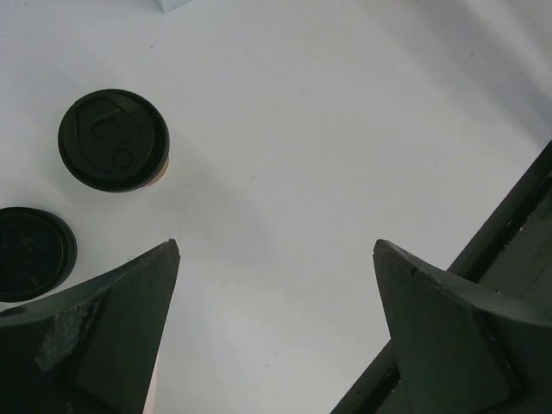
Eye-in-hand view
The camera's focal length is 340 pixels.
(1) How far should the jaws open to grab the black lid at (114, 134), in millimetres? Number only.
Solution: 86
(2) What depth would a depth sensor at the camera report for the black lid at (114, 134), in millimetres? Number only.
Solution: 277
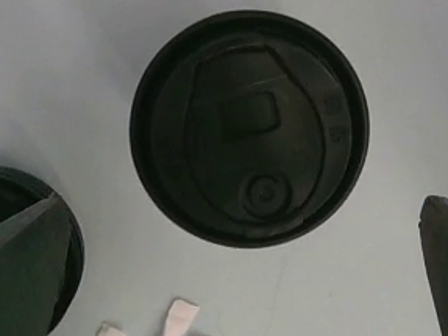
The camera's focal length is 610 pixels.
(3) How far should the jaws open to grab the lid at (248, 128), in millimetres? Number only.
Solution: 84
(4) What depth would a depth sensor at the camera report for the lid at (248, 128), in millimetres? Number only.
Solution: 210
